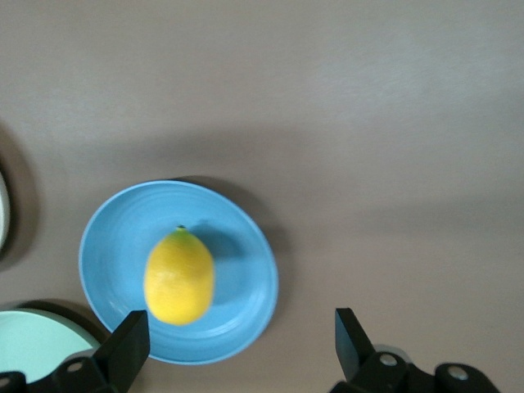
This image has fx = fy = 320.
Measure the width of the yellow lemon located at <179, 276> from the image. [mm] 61 millimeters.
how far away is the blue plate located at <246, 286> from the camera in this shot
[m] 0.322 meters.
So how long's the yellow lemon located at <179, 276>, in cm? 8.8 centimeters.
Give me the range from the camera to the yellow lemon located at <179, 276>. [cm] 26.9 centimeters.
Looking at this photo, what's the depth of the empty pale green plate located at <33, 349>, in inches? 14.4 inches.
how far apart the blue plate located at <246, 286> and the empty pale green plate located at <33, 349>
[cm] 26.8 centimeters.
